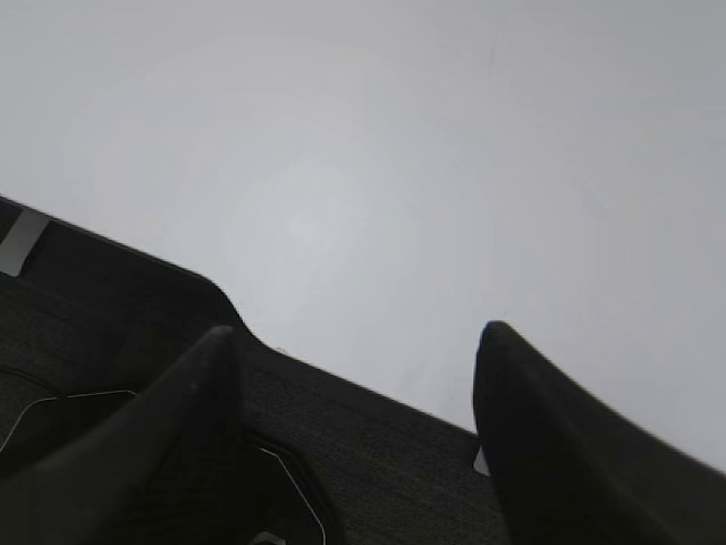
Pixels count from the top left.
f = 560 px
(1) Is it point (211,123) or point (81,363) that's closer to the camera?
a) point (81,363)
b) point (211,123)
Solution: b)
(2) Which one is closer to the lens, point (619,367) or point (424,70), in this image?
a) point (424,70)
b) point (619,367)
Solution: b)
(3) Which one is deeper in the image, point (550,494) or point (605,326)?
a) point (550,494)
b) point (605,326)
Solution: b)
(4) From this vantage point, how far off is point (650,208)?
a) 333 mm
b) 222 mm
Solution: a)
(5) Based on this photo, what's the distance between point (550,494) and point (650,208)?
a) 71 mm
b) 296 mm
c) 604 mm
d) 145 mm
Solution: b)
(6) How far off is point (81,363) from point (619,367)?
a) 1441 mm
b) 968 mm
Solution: b)
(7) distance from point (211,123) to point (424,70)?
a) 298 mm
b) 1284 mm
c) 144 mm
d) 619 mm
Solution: c)
